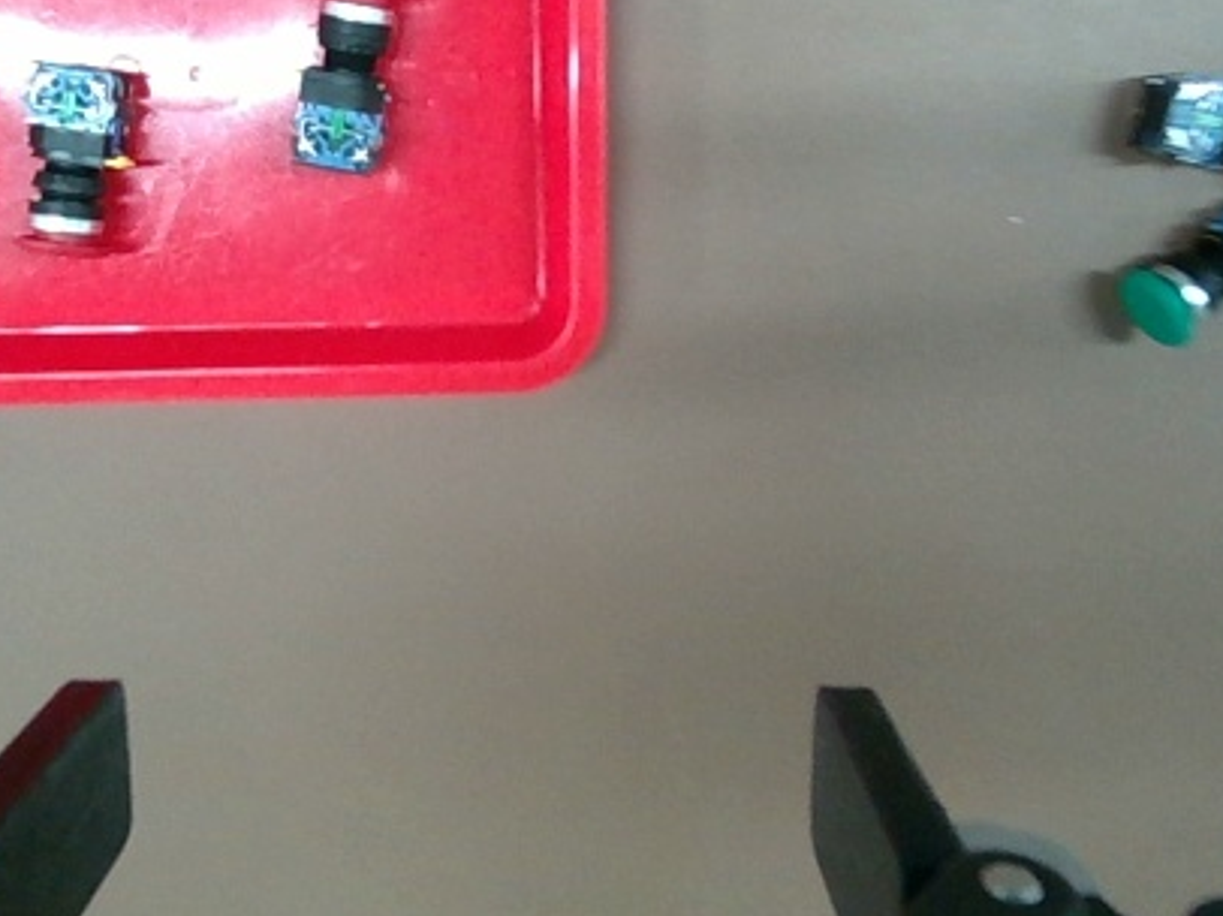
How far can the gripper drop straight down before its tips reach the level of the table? 352 mm
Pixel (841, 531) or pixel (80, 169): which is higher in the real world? pixel (80, 169)
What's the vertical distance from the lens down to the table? 503 mm
